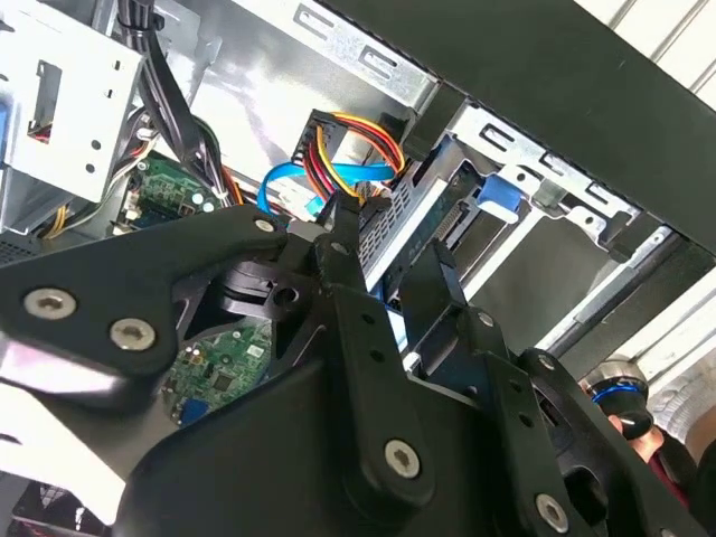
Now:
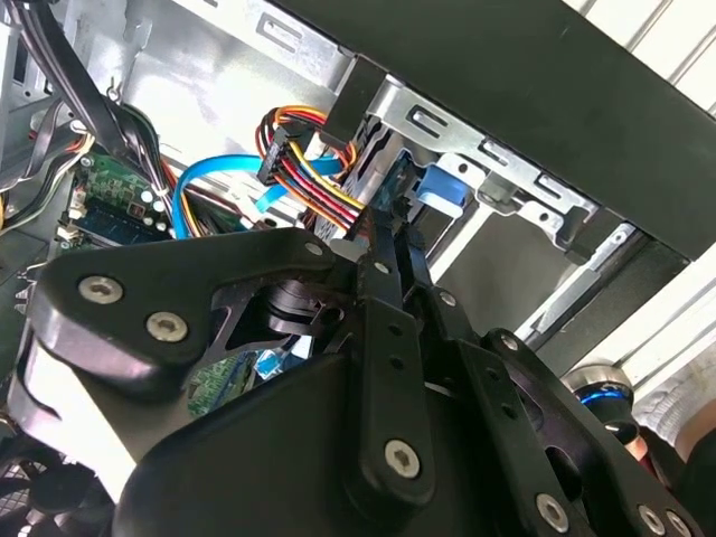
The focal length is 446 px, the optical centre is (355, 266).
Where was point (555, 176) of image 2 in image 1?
[605, 184]
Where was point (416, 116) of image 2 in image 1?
[488, 133]
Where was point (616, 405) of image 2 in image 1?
[631, 398]
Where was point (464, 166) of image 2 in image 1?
[522, 175]
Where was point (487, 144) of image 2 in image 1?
[547, 157]
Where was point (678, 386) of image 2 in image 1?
[687, 385]
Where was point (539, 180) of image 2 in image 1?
[590, 188]
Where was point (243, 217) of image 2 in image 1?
[293, 218]
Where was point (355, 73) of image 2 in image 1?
[438, 96]
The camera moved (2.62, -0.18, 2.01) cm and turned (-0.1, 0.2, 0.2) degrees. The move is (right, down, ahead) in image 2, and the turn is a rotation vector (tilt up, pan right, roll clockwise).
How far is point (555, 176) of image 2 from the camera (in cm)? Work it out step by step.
Same point in image 1: (605, 184)
Lens distortion: small
With the camera's turn undone = (605, 184) rotated by (0.1, -0.2, -0.2) degrees = (603, 182)
Shift in x = 603 - 555 = 48 px
Pixels from centre = 603 - 355 = 248 px
Depth = (focal length * move right - pixels from centre * move ahead) / shift = (446 * 2.62 - 248 * 2.01) / 48 = (1168.52 - 498.48) / 48 = 670.04 / 48 = 14.0 cm
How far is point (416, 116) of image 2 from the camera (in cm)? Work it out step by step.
Same point in image 1: (488, 133)
Lens distortion: small
With the camera's turn undone = (488, 133) rotated by (0.1, -0.2, -0.2) degrees = (486, 132)
Shift in x = 486 - 416 = 70 px
Pixels from centre = 486 - 355 = 131 px
Depth = (focal length * move right - pixels from centre * move ahead) / shift = (446 * 2.62 - 131 * 2.01) / 70 = (1168.52 - 263.31) / 70 = 905.21 / 70 = 12.9 cm
